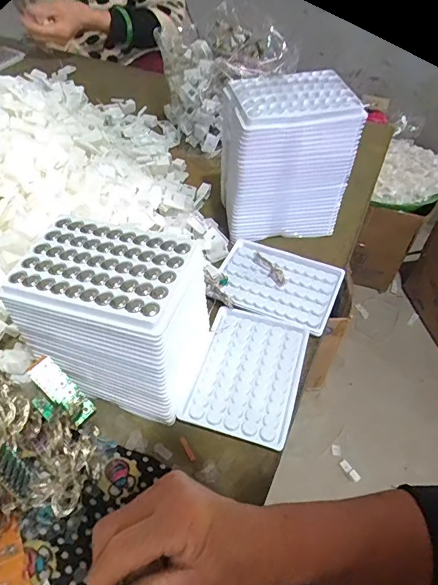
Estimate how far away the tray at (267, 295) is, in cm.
47.3
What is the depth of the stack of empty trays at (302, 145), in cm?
49.9
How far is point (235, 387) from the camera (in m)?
0.400
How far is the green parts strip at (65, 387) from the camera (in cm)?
36.3
